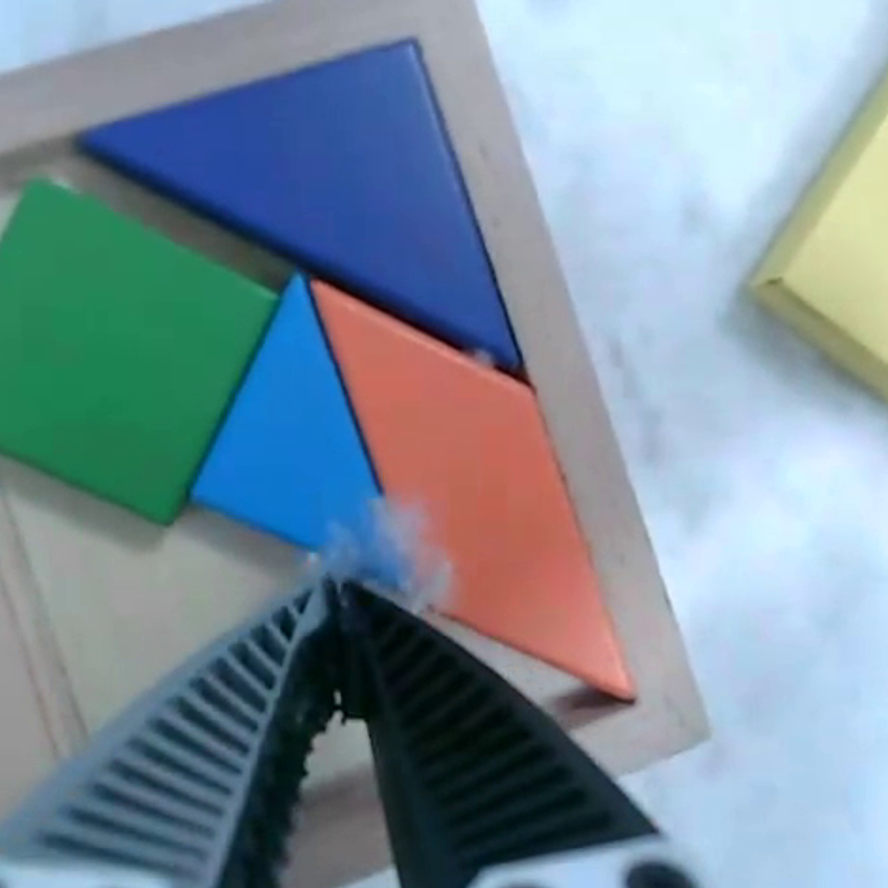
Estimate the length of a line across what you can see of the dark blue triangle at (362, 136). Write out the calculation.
Actual span ≈ 3.2 cm
Edge pixels: (296, 262), (413, 40)
Span in pixels = √((413 − 296)² + (262 − 40)²) = 251 px
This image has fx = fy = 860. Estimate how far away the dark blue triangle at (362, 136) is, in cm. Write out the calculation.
Depth = focal length × actual span / span in pixels = 860 × 3.2 / 251 = 11.0 cm
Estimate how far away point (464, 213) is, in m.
0.111
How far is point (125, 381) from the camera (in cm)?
10.8
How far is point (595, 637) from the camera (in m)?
0.118
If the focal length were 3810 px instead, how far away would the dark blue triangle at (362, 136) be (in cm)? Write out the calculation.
Depth = focal length × actual span / span in pixels = 3810 × 3.2 / 251 = 48.6 cm
